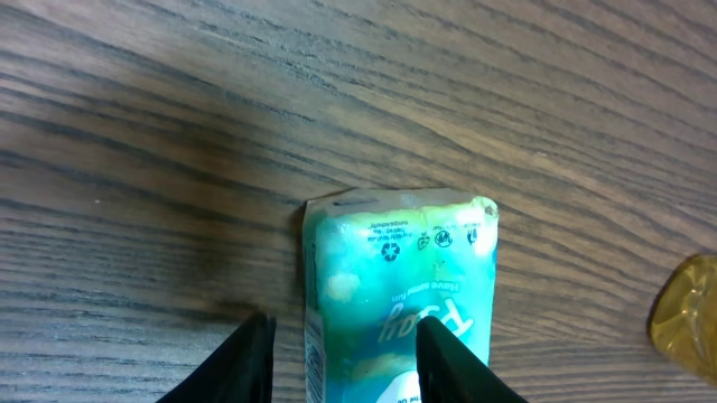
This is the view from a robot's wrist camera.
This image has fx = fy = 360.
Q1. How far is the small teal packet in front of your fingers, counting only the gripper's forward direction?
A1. 0.006 m

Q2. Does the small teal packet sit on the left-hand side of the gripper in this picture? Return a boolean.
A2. False

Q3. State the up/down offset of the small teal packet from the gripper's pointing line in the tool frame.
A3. Up by 0.024 m

